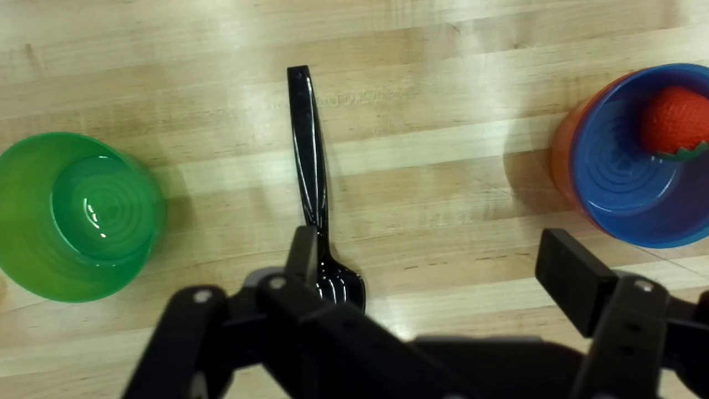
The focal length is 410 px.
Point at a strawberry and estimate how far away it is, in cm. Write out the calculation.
Pixel: (673, 121)
Endpoints: (674, 87), (674, 156)
Apparent size = 156 − 87 = 69 px
Physical size ≈ 4.6 cm
Depth = focal length × physical size / apparent size = 410 × 4.6 / 69 = 27.3 cm
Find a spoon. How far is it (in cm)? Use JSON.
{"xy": [315, 183], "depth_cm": 31.1}
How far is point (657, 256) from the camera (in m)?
0.336
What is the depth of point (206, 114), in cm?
31.6
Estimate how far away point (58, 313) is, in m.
0.336
